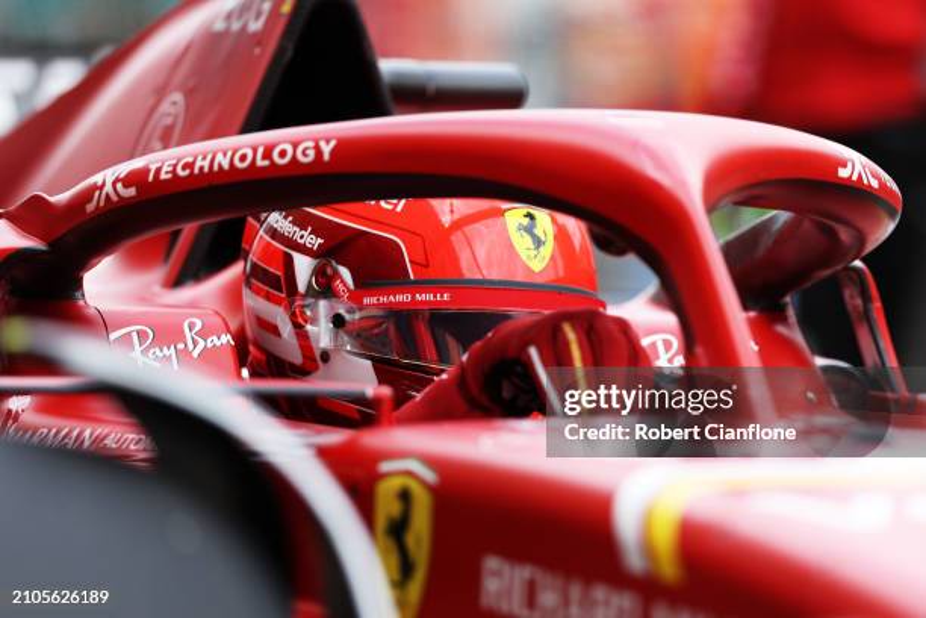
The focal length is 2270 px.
[request] The sponsor decal on helmet at pixel (531, 235) — depth, in meters? Tell me briefly.
[reply] I'd say 2.19 meters.
[request] How far is the red and white helmet at pixel (401, 284) from me, looking through this camera, in meters? Tell me briefly.
[reply] 2.13 meters.
[request] By how much does the camera's distance to point (463, 258) exceed its distance to point (487, 385), in meters? Tell me briefly.
[reply] I'd say 0.43 meters.
[request] Point (754, 190) — depth, in meters? Tell me briefly.
[reply] Point (754, 190) sits about 1.74 meters away.
[request] Camera-to-point (389, 362) range, in meters? Tell me briefly.
[reply] Maybe 2.11 meters.
[request] how far away is the sponsor decal on helmet at pixel (531, 235) from the red and white helmet at pixel (401, 284)
I need it in meters. Tell me briefly.
[reply] Estimated: 0.15 meters.
[request] Estimate the real-world distance between point (754, 190) and point (487, 385). I need it in meters. Tell me briefly.
[reply] Around 0.25 meters, point to point.
[request] I want to know how far point (389, 362) is from point (463, 258). I need it in meters. Tell me briefly.
[reply] The distance is about 0.12 meters.
